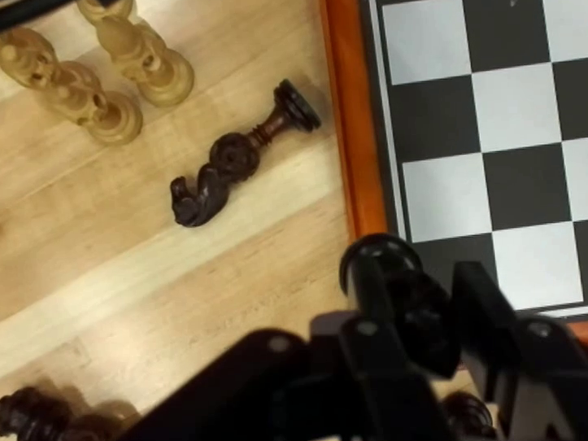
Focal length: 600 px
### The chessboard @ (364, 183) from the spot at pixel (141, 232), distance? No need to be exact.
That's roughly 12 centimetres.

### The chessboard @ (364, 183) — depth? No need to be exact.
I'd say 30 centimetres.

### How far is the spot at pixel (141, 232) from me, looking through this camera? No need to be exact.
About 33 centimetres from the camera.

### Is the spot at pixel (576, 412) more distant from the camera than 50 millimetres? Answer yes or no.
Yes.

